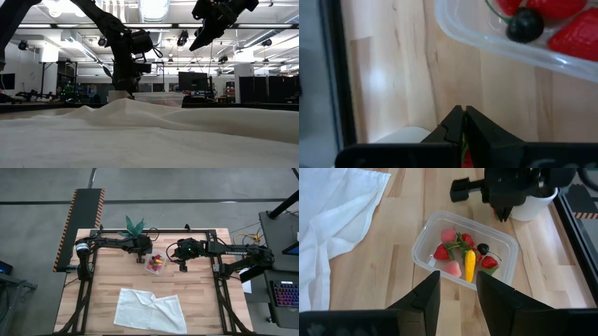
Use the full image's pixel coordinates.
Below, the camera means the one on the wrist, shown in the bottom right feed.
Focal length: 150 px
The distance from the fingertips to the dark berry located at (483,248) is 8.2 inches.
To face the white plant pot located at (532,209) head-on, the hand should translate 7.3 inches to the right and 0.9 inches up.
